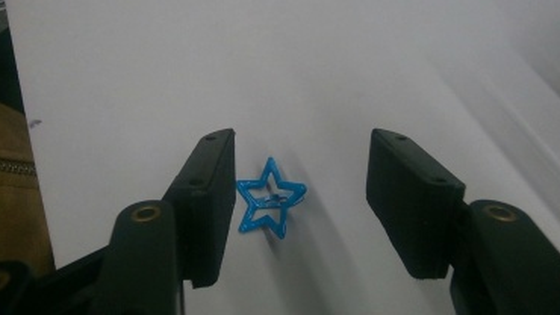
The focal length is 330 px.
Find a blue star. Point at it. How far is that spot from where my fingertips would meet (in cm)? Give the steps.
Where the fingertips would meet: at (293, 152), depth ≈ 11.2 cm
Blue star: at (270, 206), depth ≈ 13.3 cm
Ahead = object depth − fingertip depth = 13.3 − 11.2 = 2.1 cm
Right of the fingertips ≈ -0.8 cm
Down from the fingertips ≈ 2.3 cm
Straight-line distance = √(ahead² + right² + down²) = √(2.1² + (-0.8)² + 2.3²) = 3.2 cm
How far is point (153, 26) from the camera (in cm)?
17.3
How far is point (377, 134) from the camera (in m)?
0.096
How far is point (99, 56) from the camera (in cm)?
16.5
